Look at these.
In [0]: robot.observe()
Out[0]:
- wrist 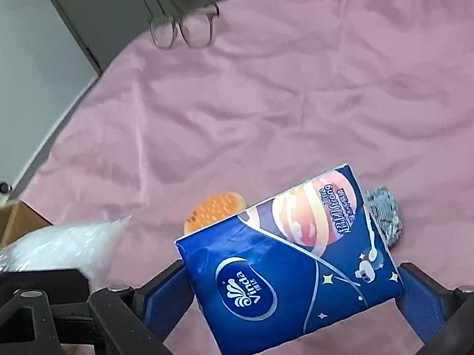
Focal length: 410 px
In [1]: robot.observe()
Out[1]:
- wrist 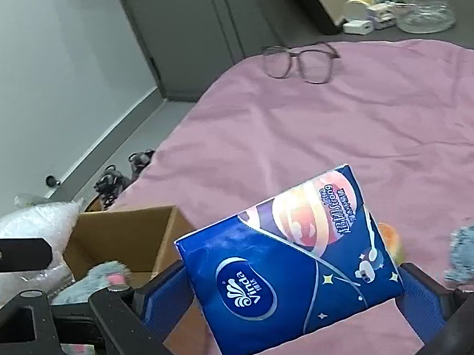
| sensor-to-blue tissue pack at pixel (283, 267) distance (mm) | 125 |
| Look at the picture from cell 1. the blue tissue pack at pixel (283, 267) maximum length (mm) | 64 |
